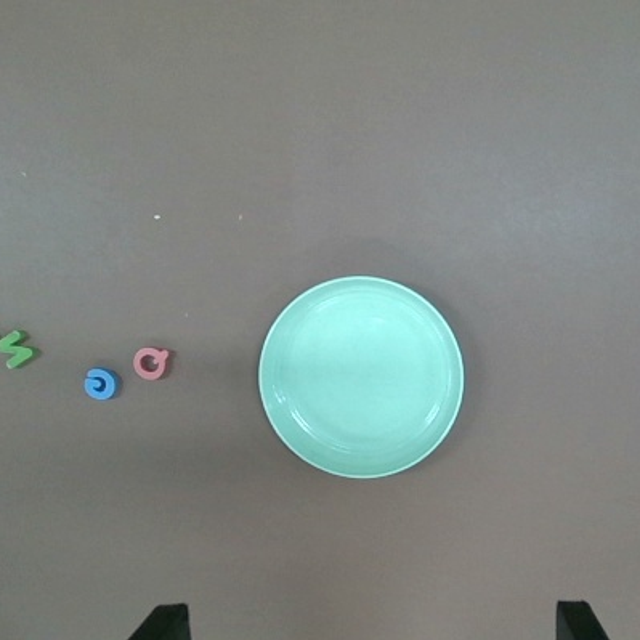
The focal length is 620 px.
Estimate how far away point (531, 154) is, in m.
0.58
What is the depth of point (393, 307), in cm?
60.7
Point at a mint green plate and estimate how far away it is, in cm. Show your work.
Pixel: (363, 368)
Opposite edges: (260, 376), (462, 376)
Apparent span = 462 - 260 = 202 px
Real span ~ 19.6 cm
Distance = focal length * real span / apparent span = 620 * 19.6 / 202 = 60.2 cm
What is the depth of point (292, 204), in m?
0.60
